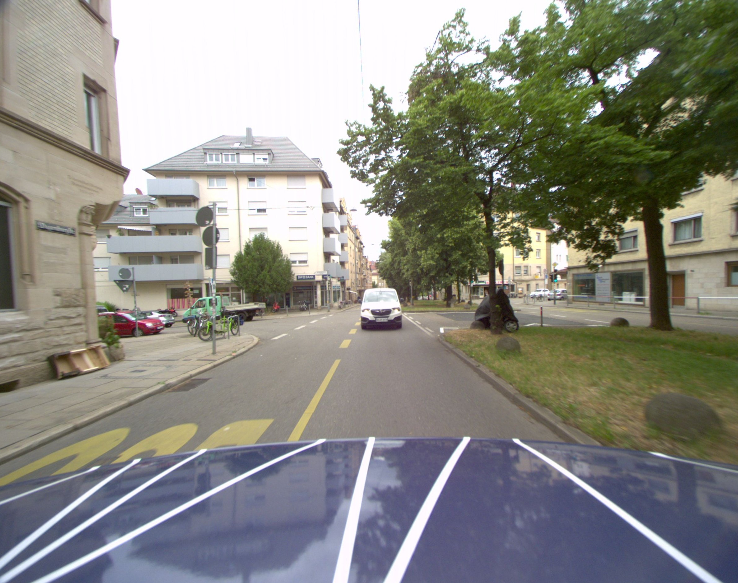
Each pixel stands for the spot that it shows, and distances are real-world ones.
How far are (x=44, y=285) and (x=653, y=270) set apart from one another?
14936 millimetres

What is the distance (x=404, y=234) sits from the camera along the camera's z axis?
24.1 m

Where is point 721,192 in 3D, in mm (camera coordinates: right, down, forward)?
(18961, -5329, 14986)

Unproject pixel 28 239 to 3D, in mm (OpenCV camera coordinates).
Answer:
(-6348, -973, 5337)

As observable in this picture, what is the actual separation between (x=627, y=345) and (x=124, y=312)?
2333cm

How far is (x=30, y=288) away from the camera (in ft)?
17.6

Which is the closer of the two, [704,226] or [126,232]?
[704,226]

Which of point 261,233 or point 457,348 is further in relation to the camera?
point 261,233

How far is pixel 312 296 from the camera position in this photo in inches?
1417

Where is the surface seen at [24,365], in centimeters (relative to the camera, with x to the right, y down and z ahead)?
(-628, 135, 517)

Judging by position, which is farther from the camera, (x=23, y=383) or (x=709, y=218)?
(x=709, y=218)

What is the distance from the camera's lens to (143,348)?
10.3 meters

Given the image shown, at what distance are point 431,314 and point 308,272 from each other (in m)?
16.8

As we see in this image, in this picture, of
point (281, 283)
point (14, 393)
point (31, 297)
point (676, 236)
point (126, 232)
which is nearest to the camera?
point (14, 393)

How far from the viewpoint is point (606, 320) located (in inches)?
537

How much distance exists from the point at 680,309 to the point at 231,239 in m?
37.4

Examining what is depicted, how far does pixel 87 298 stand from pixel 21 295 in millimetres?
1206

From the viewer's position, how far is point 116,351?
23.4 feet

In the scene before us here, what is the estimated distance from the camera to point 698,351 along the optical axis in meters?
5.73

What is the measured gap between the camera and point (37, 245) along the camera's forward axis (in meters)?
5.48

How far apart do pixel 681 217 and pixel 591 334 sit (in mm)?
15549

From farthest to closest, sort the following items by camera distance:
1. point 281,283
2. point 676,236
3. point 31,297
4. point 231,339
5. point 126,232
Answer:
point 126,232, point 281,283, point 676,236, point 231,339, point 31,297

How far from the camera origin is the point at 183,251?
29032 mm
